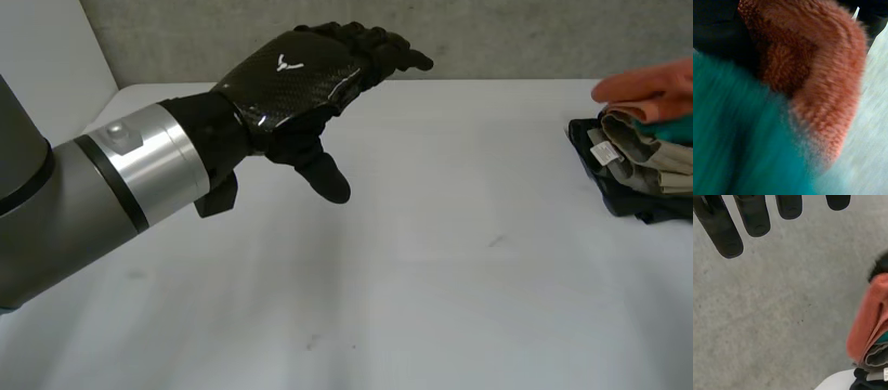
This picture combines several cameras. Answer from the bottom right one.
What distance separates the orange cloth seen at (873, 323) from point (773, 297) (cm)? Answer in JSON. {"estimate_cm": 41.8}
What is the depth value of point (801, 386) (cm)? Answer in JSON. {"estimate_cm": 89.7}
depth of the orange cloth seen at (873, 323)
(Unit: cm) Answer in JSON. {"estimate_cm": 58.9}
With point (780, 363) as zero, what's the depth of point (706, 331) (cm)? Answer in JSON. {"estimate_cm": -11.8}
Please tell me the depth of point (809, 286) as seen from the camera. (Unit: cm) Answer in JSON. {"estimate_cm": 107.5}
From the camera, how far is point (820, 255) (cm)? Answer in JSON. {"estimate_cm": 117.7}
